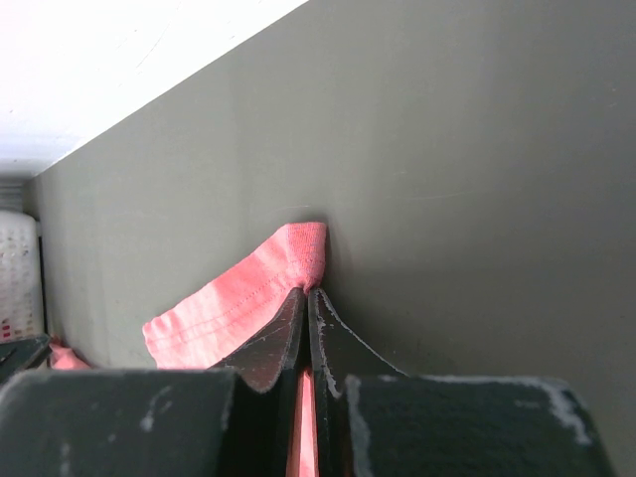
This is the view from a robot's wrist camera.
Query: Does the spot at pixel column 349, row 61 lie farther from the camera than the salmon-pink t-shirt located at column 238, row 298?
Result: No
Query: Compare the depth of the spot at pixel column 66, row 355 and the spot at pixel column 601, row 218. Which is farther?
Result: The spot at pixel column 66, row 355
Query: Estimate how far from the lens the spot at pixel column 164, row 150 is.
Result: About 0.238 m
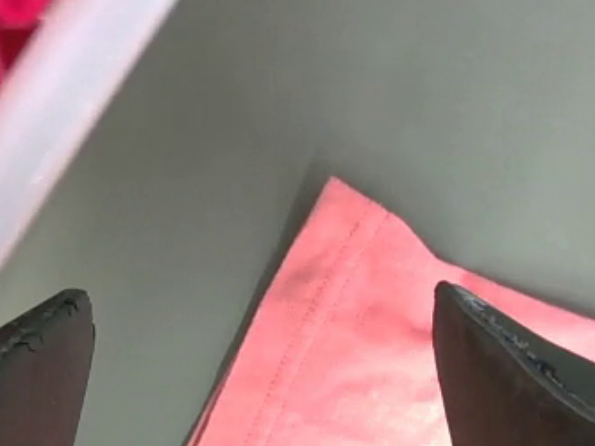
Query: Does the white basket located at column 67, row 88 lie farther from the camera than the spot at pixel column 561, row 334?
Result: No
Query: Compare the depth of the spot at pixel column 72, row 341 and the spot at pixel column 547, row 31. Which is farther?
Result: The spot at pixel column 547, row 31
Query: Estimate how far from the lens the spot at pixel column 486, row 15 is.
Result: About 0.211 m
